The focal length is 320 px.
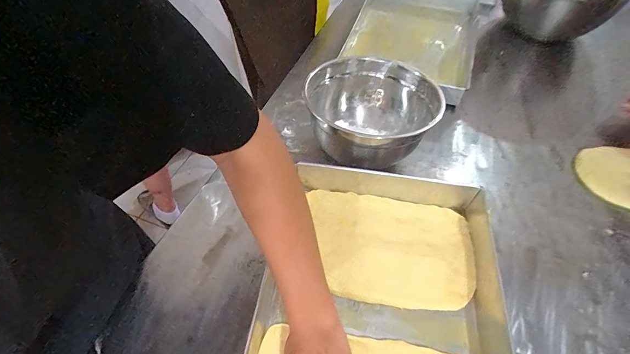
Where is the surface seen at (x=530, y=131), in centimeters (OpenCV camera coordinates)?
(41.7, -8.8, 62.1)

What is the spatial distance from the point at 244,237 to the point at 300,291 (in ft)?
0.597

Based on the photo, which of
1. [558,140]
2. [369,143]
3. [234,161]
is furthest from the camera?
[558,140]

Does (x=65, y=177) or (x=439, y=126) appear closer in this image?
(x=65, y=177)

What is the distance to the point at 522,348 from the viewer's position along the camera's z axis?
1.249 feet

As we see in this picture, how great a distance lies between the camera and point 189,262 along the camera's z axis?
0.446 metres

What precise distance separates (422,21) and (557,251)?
2.135ft

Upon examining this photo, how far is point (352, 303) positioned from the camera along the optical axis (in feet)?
1.328

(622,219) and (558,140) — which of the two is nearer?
(622,219)

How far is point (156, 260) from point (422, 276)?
1.175 ft

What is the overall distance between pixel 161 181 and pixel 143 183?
60 millimetres

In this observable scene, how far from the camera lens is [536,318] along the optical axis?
400 mm

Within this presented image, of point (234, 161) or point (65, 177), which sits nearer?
point (234, 161)

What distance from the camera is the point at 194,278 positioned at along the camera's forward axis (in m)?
0.431

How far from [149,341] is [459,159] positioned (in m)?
0.551

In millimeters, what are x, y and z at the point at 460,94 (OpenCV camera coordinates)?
(278, -158, 615)

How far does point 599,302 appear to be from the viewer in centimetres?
41.2

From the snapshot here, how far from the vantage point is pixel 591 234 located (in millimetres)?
482

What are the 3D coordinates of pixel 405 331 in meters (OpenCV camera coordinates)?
(0.108, 0.185, 0.384)

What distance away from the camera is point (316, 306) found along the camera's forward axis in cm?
31.0

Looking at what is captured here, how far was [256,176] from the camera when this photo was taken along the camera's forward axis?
274 millimetres

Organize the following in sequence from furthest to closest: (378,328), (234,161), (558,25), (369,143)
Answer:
(558,25) → (369,143) → (378,328) → (234,161)

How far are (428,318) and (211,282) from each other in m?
0.282
